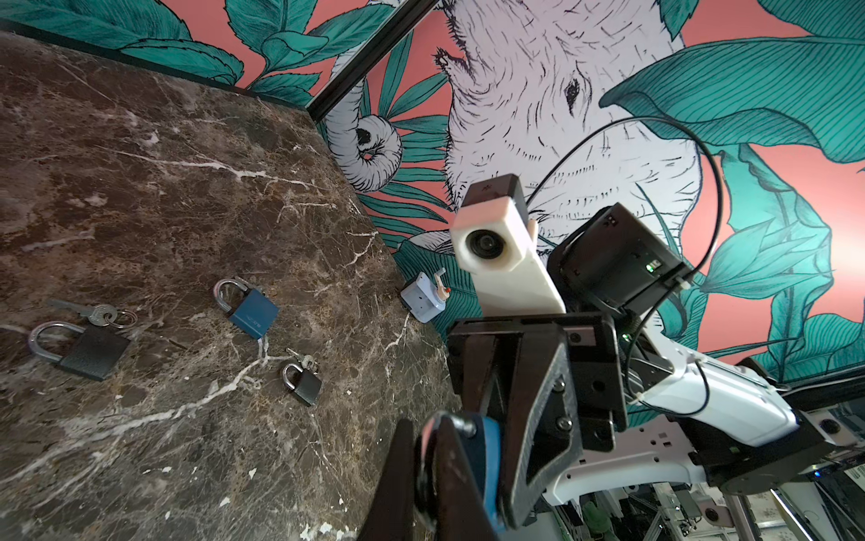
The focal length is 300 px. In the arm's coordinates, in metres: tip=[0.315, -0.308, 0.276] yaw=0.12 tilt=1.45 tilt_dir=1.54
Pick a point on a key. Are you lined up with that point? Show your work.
Key: at (100, 314)
Where the gripper would land if lowered straight down: below the image
Gap right in the image ≈ -0.096 m
Gap up in the image ≈ 0.128 m
Image right, in the arm's axes = (cos(yaw), sin(yaw)) = (cos(0.12), sin(0.12)) = (0.993, 0.120)
Image up, in the arm's axes = (-sin(yaw), cos(yaw)) = (-0.120, 0.993)
Move = gap right * image right + gap up * image up = -0.096 * (0.993, 0.120) + 0.128 * (-0.120, 0.993) = (-0.111, 0.116) m
Goal = tip + move = (0.315, -0.308) + (-0.111, 0.116) = (0.204, -0.192) m
Length of the move = sqrt((-0.111)^2 + 0.116^2) = 0.161 m
Lined up (within 0.02 m)? 0.161 >= 0.02, so no
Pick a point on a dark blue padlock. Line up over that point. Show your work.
Dark blue padlock: at (253, 316)
Where the gripper would land if lowered straight down: below the image
Gap right in the image ≈ 0.005 m
Gap up in the image ≈ 0.193 m
Image right, in the arm's axes = (cos(yaw), sin(yaw)) = (cos(0.12), sin(0.12)) = (0.993, 0.120)
Image up, in the arm's axes = (-sin(yaw), cos(yaw)) = (-0.120, 0.993)
Move = gap right * image right + gap up * image up = 0.005 * (0.993, 0.120) + 0.193 * (-0.120, 0.993) = (-0.018, 0.192) m
Goal = tip + move = (0.315, -0.308) + (-0.018, 0.192) = (0.297, -0.116) m
Length of the move = sqrt((-0.018)^2 + 0.192^2) = 0.193 m
Lined up to begin with (within 0.02 m)? 0.193 >= 0.02, so no
